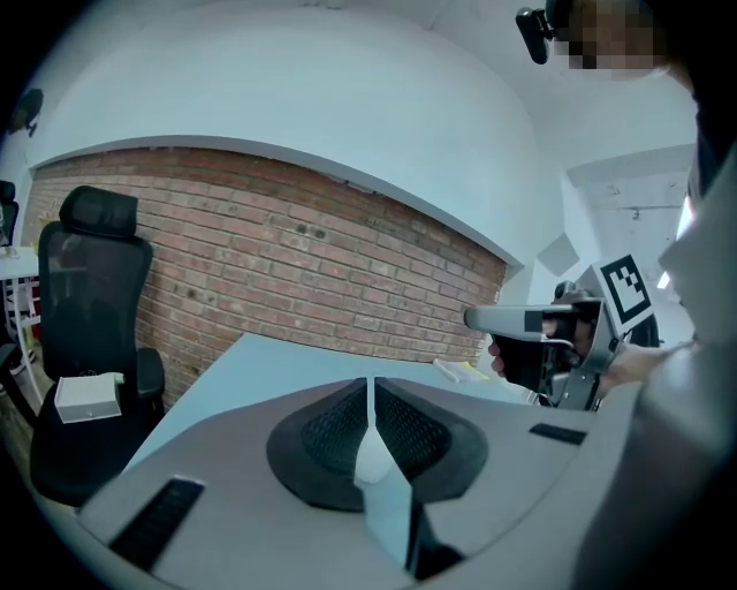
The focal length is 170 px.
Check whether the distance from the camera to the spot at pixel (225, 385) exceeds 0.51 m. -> no
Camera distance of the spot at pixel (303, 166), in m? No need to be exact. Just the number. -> 0.57
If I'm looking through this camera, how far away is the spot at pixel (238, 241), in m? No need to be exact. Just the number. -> 0.55
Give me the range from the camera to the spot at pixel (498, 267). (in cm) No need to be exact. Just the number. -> 92
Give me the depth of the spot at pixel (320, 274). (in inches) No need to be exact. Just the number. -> 26
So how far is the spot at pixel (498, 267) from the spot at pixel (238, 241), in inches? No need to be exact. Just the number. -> 52
